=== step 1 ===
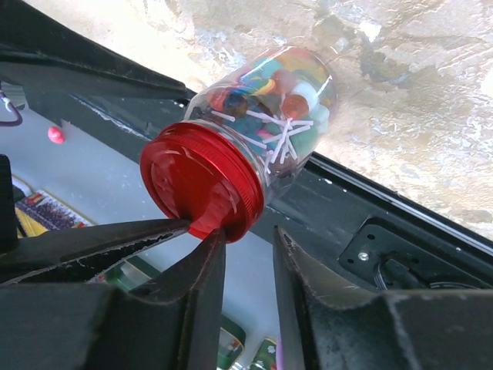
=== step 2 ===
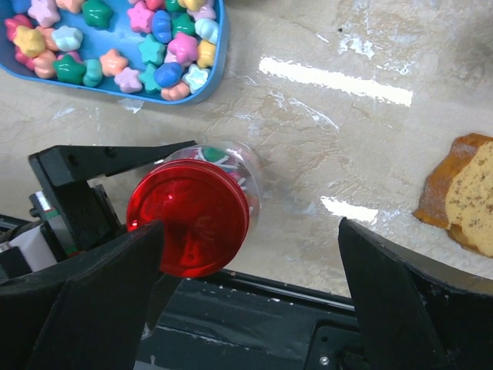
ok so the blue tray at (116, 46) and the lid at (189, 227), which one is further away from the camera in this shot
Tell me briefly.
It would be the blue tray.
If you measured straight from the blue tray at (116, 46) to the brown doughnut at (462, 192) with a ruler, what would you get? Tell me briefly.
~31.8 cm
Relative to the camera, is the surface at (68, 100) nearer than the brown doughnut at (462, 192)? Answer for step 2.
Nope
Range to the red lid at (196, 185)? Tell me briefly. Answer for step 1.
I'd estimate 13.8 cm.
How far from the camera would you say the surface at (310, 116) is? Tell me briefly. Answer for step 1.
It's roughly 17.4 cm from the lens.
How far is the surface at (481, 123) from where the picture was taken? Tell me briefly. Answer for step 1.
Maybe 18.5 cm.
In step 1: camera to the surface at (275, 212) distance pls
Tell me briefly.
It's 30.9 cm away.
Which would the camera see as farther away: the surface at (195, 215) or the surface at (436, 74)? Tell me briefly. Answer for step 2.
Farther: the surface at (436, 74)
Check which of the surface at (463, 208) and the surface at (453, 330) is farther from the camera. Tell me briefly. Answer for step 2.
The surface at (463, 208).
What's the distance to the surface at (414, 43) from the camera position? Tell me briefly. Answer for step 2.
24.7 cm or so.
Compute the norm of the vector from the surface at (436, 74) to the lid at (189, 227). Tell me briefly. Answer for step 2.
Estimated: 23.8 cm.
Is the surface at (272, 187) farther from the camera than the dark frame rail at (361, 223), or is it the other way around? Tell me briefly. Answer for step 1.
Probably the dark frame rail at (361, 223).
